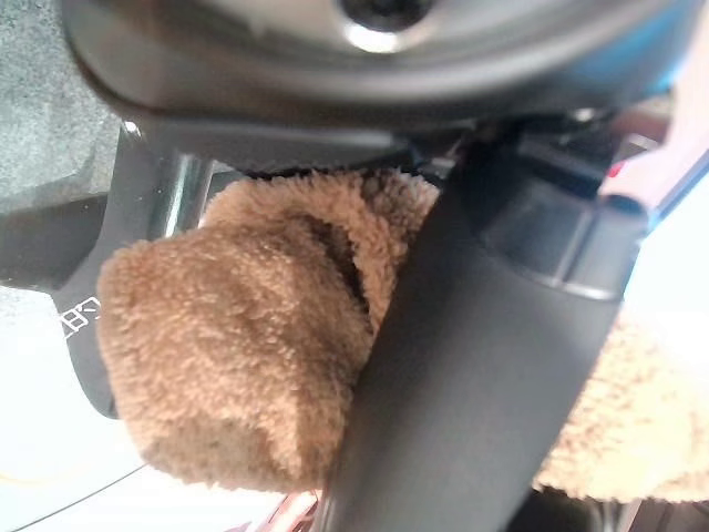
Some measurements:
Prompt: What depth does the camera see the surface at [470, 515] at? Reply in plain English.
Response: 6.0 cm from the camera.

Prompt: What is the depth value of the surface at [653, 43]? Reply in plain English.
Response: I'd say 4.3 cm.

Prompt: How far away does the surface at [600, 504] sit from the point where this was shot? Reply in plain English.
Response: 7.5 cm or so.

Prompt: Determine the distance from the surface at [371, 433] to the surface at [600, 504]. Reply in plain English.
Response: approx 5.5 cm

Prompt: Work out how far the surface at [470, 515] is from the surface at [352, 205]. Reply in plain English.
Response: About 6.2 cm, straight-line.

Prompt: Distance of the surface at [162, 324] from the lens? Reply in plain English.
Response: It's about 6.8 cm away.

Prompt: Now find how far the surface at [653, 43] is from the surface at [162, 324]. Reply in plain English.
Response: Just about 9.1 cm.

